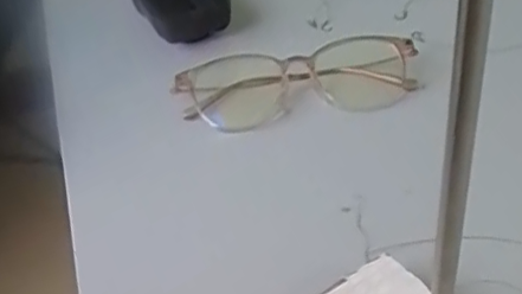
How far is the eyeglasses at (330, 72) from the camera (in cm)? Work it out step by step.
Edge pixels: (170, 92), (417, 54)
Real span ~ 13.6 cm
Span in pixels = sqrt((417 - 170)**2 + (92 - 54)**2) = 250 px
Focal length ~ 660 px
Depth = focal length * real span / span in pixels = 660 * 13.6 / 250 = 35.9 cm
